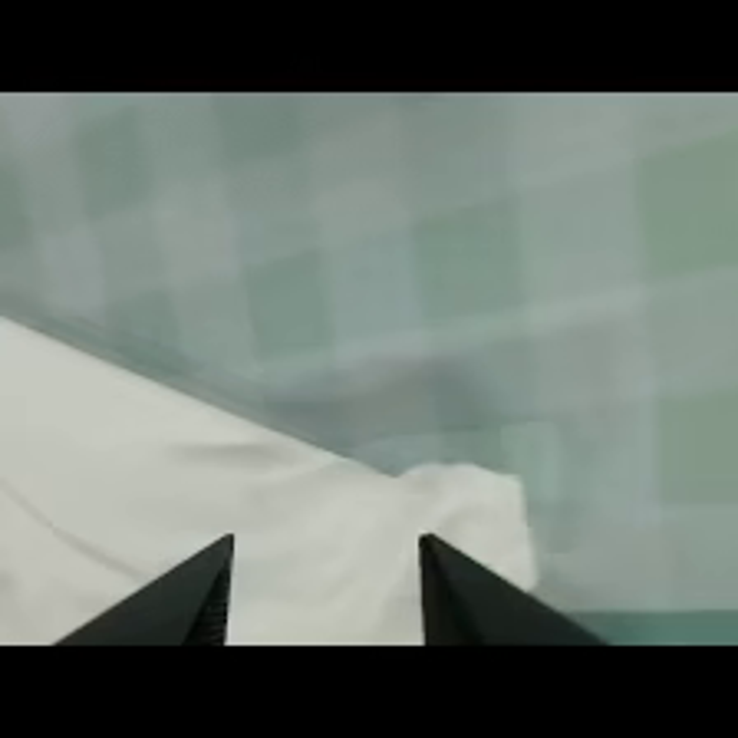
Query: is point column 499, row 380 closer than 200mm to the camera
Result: Nope.
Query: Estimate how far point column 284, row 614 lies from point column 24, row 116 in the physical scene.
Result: 264mm.
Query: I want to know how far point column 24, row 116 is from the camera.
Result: 358mm.
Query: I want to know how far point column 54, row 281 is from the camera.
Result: 377mm.
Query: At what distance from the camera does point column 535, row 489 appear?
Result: 288mm.
